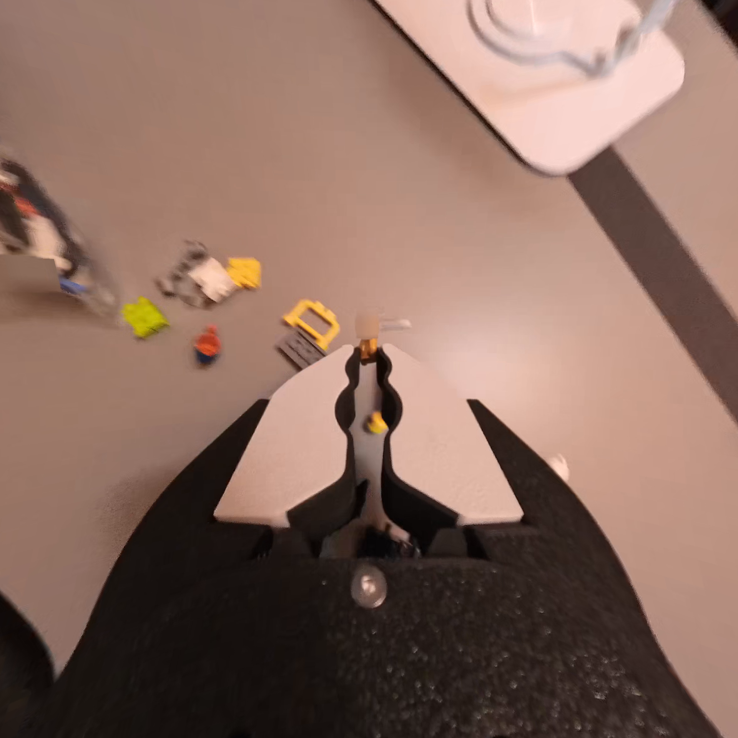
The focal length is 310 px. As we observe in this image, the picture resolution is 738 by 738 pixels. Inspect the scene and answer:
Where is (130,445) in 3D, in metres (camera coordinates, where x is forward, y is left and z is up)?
(0.169, 0.130, -0.042)

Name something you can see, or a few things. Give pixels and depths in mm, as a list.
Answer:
- loose bricks (223, 279): 177 mm

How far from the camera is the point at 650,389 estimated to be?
0.645ft

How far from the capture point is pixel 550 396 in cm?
19.1

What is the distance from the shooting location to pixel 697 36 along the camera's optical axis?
0.248 m

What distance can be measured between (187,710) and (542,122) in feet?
1.042

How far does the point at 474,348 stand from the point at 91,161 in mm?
268

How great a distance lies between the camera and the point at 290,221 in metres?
0.198

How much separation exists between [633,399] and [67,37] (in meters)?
0.441

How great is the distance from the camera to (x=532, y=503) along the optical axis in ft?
0.218

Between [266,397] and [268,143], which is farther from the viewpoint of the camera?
[268,143]

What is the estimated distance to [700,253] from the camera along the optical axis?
0.707 ft

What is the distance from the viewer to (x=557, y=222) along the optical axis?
0.212 metres

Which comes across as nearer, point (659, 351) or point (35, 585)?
point (35, 585)

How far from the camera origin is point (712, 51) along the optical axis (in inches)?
9.71

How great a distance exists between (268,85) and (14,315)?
21.5 centimetres

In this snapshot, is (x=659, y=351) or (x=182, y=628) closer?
(x=182, y=628)

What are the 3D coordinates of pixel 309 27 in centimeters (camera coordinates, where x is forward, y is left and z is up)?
(22.3, 4.3, 24.6)
